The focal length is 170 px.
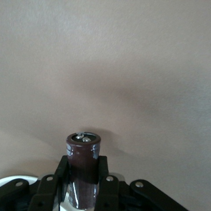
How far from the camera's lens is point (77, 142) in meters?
0.135

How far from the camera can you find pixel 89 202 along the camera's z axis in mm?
140

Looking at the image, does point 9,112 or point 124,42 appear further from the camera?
point 9,112

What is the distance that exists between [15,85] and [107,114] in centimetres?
10.3

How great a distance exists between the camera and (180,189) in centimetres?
19.0

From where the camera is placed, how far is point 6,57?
16.9cm

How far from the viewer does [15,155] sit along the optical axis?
198mm

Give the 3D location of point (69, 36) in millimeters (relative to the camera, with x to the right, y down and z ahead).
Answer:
(-34, -65, 160)

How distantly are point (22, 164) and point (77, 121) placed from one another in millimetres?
92

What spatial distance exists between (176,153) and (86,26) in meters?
0.154

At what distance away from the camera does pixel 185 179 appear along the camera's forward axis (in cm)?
18.6

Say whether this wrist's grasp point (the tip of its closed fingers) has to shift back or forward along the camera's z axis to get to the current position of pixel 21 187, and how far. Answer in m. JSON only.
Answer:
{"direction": "back", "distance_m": 0.060}

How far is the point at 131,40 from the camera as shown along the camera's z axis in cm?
15.7

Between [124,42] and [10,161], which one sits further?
[10,161]

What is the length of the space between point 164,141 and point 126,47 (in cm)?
10.1

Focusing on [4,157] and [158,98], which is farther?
[4,157]

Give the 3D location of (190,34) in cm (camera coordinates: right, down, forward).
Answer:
(7.4, -6.1, 15.2)

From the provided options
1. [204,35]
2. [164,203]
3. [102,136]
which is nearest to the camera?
[164,203]

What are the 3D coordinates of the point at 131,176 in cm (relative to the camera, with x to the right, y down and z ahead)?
(2.9, 7.9, 19.1)

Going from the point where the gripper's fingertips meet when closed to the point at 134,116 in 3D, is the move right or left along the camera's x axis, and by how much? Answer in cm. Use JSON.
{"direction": "right", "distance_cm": 5.0}

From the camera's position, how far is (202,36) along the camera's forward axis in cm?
15.1

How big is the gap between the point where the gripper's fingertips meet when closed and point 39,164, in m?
0.069

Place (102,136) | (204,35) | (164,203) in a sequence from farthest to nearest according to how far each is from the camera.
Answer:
1. (102,136)
2. (204,35)
3. (164,203)

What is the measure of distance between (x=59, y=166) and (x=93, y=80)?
0.279 ft

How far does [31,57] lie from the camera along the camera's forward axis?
0.550 ft

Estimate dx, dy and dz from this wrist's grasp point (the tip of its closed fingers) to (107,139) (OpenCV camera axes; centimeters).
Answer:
(2.2, -2.8, 2.0)

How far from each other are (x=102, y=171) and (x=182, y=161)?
97 millimetres
